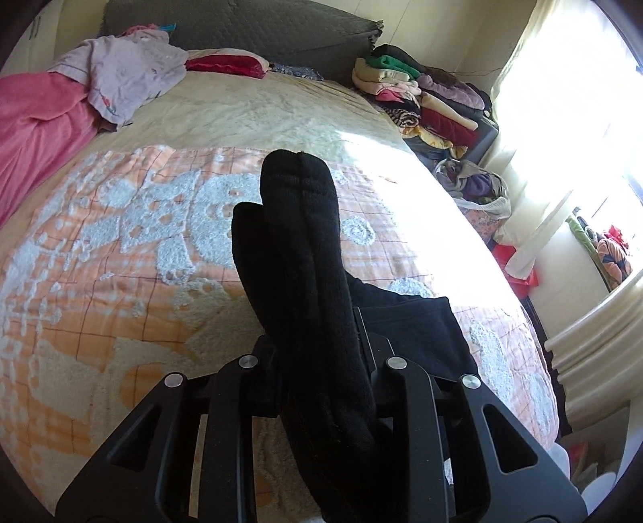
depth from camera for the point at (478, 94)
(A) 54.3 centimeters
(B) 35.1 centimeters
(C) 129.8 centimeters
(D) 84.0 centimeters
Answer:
C
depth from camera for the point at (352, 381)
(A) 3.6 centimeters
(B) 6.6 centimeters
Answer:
B
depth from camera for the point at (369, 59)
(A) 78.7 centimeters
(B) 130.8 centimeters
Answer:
B
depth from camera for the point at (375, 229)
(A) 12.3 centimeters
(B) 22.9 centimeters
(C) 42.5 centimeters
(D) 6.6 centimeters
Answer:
C
